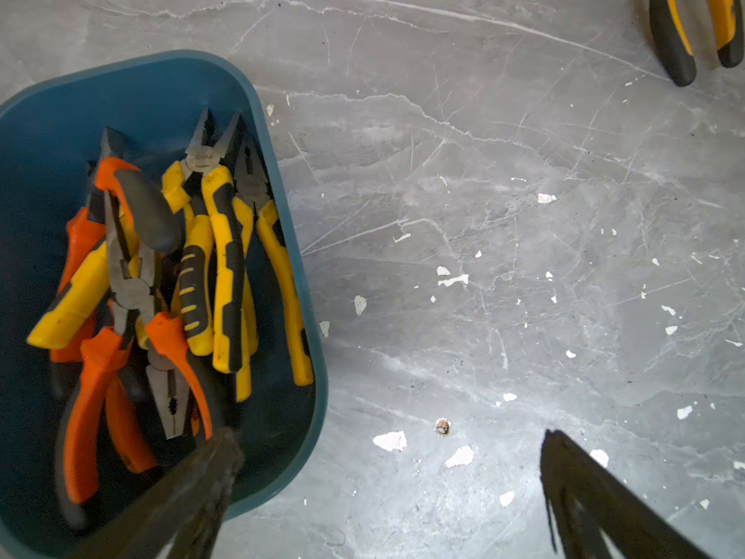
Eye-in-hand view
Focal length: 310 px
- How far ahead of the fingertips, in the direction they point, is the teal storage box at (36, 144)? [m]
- 0.146 meters
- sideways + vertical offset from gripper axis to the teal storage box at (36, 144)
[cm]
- left by 22.0 centimeters, then up by 6.5 centimeters
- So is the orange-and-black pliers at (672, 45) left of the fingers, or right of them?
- right
